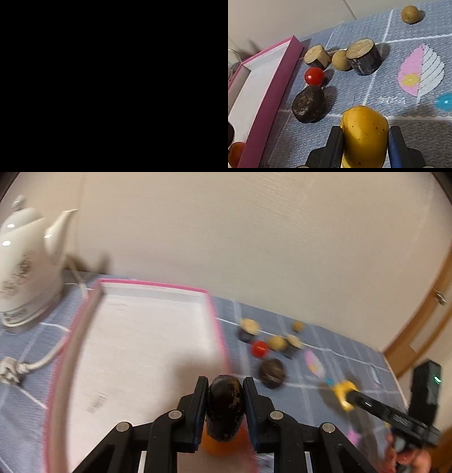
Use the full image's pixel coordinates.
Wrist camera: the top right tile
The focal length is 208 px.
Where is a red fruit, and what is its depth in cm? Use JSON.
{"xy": [315, 76], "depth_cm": 25.6}
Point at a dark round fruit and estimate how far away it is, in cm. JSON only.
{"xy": [309, 104], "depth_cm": 21.8}
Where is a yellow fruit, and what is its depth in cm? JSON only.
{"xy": [365, 140], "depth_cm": 10.8}
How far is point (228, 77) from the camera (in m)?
0.47
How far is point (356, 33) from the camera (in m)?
0.31
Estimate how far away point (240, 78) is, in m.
0.41
